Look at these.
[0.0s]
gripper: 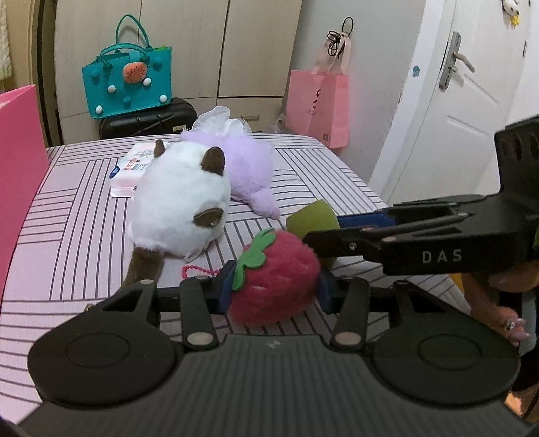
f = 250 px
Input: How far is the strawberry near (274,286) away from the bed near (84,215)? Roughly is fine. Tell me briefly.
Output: I'd say 18 cm.
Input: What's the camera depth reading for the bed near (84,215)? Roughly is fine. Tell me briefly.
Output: It's roughly 18 cm from the lens.
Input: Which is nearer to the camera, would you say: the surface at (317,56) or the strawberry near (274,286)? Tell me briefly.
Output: the strawberry near (274,286)
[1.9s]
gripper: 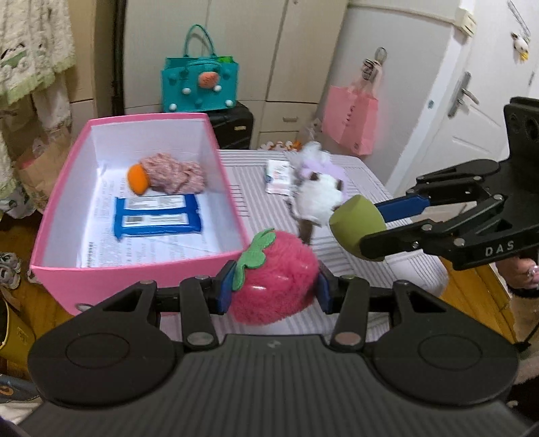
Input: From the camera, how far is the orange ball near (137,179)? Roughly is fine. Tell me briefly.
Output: 35 cm from the camera.
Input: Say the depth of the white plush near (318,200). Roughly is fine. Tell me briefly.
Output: Close to 38 cm.
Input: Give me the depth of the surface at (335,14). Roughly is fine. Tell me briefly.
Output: About 99 cm from the camera.
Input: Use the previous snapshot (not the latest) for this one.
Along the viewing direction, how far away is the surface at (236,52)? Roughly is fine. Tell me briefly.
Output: About 91 cm.
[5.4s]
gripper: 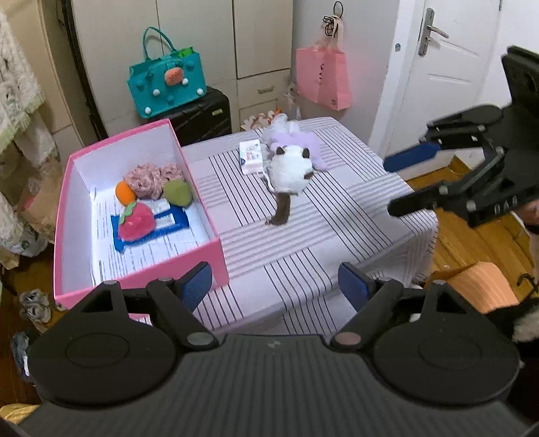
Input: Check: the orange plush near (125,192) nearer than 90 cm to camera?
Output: yep
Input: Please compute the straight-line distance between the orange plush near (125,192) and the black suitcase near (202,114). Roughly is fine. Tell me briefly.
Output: I'd say 69 cm.
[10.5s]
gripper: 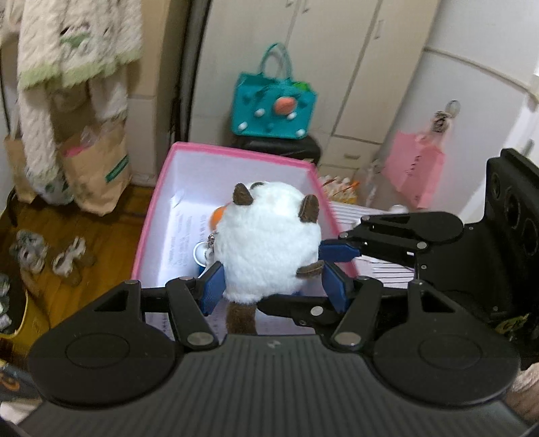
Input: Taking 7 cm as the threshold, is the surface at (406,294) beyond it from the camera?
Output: yep
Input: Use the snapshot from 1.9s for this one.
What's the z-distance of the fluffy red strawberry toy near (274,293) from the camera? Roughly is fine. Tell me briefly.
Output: Roughly 13 cm from the viewpoint.
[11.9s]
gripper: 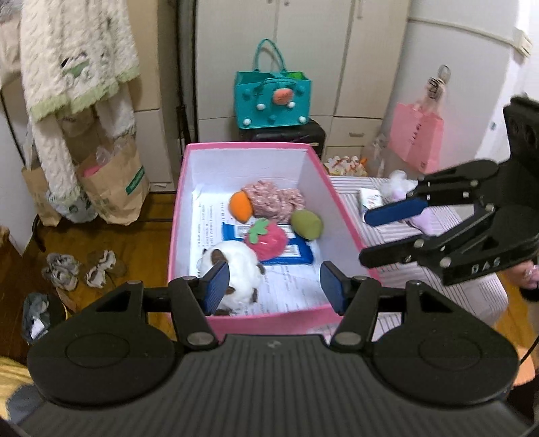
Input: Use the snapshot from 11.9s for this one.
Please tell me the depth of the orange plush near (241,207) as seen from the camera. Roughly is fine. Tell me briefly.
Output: Looks like 40 cm.
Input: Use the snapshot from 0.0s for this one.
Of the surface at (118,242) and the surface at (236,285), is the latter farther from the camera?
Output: nope
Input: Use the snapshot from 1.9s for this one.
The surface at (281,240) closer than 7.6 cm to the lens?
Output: nope
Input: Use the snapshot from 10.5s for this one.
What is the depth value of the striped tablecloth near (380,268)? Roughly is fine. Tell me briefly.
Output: Maybe 40 cm.
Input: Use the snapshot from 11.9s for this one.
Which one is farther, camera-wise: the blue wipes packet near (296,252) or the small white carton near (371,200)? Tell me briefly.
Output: The small white carton, by depth.
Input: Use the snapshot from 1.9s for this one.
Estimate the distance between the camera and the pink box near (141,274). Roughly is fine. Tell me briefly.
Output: 18 cm, roughly.
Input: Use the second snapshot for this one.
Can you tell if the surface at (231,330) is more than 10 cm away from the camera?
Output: yep
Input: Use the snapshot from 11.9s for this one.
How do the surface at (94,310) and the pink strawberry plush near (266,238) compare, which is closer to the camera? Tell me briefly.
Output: The closer one is the surface at (94,310).
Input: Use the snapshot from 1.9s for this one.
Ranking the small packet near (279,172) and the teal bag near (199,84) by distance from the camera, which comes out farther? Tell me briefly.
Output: The teal bag, I'd say.
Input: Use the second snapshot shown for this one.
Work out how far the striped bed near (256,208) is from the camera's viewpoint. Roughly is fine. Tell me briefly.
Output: Somewhere near 41 cm.
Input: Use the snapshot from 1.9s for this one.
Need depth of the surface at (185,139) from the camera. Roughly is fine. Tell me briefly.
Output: The depth is 40 cm.
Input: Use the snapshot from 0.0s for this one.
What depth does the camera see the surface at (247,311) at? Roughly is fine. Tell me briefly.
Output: The depth is 13 cm.
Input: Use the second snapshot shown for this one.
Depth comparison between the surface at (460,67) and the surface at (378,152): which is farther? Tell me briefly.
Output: The surface at (378,152) sits farther back.
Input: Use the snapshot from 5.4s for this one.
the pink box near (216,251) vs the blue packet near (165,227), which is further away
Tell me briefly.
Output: The blue packet is further away.
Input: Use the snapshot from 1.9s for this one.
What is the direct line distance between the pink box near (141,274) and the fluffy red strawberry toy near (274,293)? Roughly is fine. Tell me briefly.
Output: I get 11 cm.
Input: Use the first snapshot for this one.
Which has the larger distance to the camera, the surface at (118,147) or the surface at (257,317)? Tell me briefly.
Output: I think the surface at (118,147).
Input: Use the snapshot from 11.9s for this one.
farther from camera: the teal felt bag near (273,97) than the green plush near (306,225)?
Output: yep
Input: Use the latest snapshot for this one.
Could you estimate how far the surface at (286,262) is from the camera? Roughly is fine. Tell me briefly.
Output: 36 cm or so.
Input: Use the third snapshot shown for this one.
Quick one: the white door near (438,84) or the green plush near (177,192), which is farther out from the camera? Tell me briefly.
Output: I think the white door.
